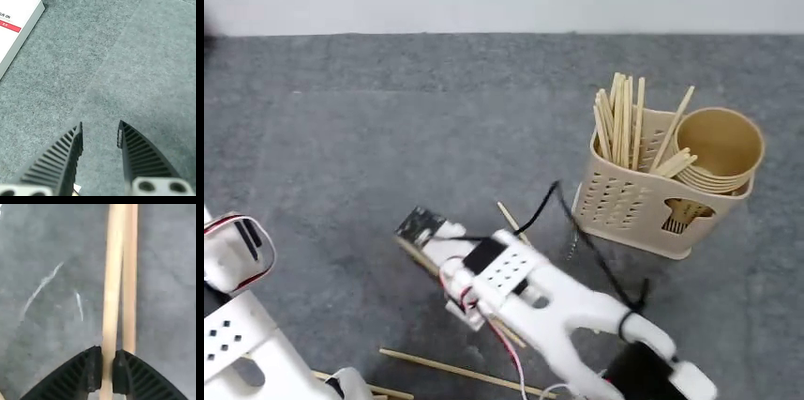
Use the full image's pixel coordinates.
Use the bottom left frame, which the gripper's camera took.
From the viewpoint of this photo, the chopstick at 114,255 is 11.7 cm away.
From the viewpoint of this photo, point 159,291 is 12.6 cm away.
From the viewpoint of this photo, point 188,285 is 12.4 cm away.
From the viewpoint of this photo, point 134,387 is 10.1 cm away.
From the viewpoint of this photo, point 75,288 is 12.9 cm away.
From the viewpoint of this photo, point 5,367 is 14.7 cm away.
